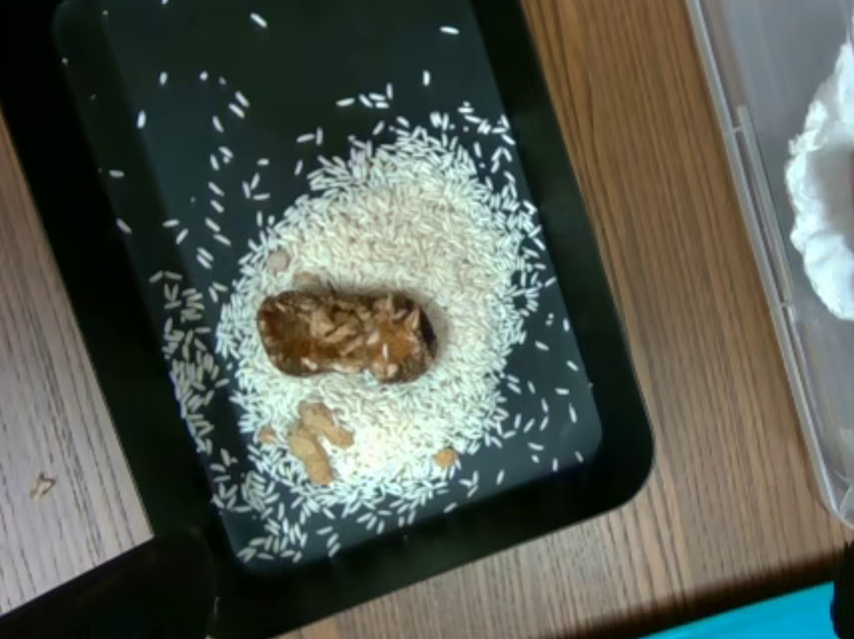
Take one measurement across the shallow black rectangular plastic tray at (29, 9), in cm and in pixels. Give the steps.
Physical size ≈ 19.1 cm
Edges: (76, 318), (563, 143)
Size in the image = sqrt((563 - 76)^2 + (318 - 143)^2) = 517 px
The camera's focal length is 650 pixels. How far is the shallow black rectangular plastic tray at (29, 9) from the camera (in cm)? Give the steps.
Distance = focal length * physical size / size in the image = 650 * 19.1 / 517 = 24.0 cm
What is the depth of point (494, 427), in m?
0.287
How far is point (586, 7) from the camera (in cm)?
29.5
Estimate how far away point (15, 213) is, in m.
0.254
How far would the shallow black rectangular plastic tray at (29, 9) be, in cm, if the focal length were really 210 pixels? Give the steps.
Distance = focal length * physical size / size in the image = 210 * 19.1 / 517 = 7.8 cm
